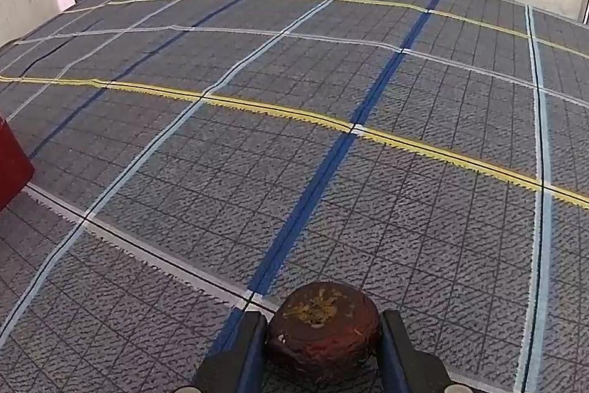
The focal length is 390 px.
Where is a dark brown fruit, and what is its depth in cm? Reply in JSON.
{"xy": [325, 330], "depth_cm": 10.4}
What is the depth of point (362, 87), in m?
0.229
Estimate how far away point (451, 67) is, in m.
0.246
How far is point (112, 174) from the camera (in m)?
0.190
